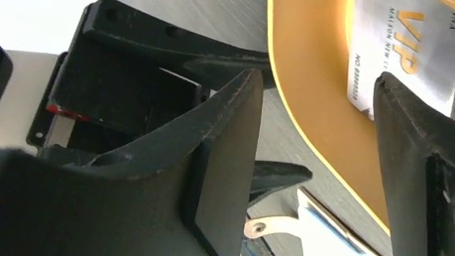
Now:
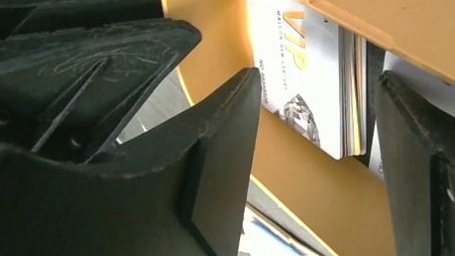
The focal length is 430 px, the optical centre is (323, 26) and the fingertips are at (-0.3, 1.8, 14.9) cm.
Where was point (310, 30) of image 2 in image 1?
[430, 34]
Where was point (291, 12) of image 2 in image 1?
[409, 12]
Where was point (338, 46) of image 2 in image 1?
out of view
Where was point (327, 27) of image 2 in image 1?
[454, 34]
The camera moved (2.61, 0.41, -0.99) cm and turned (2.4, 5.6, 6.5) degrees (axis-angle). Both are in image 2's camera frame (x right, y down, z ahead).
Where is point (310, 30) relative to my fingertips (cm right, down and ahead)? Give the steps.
Same point in image 1: (430, 34)
Lens distortion: small
Corrected for the turn = (430, 34) rotated by (-2.4, -5.6, -6.5) degrees = (388, 42)
Shift in x = 388 - 310 = 78 px
Pixels from centre = 388 - 323 = 65 px
Depth = (focal length × move right - pixels from centre × move ahead) / shift = (430 × 2.61 - 65 × (-0.99)) / 78 = (1122.3 - (-64.35)) / 78 = 1186.65 / 78 = 15.2 cm
Right of the camera = (x - centre x) × depth / focal length = (310 - 323) × 15.2 / 430 = -0.5 cm
Down from the camera = (y - centre y) × depth / focal length = (30 - 26) × 15.2 / 430 = 0.1 cm
Offset = (right, down, depth) - fingertips = (-0.5, 0.1, 15.2) - (-0.3, 1.8, 14.9) = (-0.2, -1.7, 0.3) cm
Between the fingers? maybe
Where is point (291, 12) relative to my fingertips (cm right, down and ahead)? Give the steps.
Same point in image 1: (409, 12)
Lens distortion: small
Corrected for the turn = (409, 12) rotated by (-2.4, -5.6, -6.5) degrees = (365, 23)
Shift in x = 365 - 291 = 74 px
Pixels from centre = 365 - 323 = 42 px
Depth = (focal length × move right - pixels from centre × move ahead) / shift = (430 × 2.61 - 42 × (-0.99)) / 74 = (1122.3 - (-41.58)) / 74 = 1163.88 / 74 = 15.7 cm
Right of the camera = (x - centre x) × depth / focal length = (291 - 323) × 15.7 / 430 = -1.2 cm
Down from the camera = (y - centre y) × depth / focal length = (12 - 26) × 15.7 / 430 = -0.5 cm
Offset = (right, down, depth) - fingertips = (-1.2, -0.5, 15.7) - (-0.3, 1.8, 14.9) = (-0.9, -2.3, 0.8) cm
Between the fingers? no
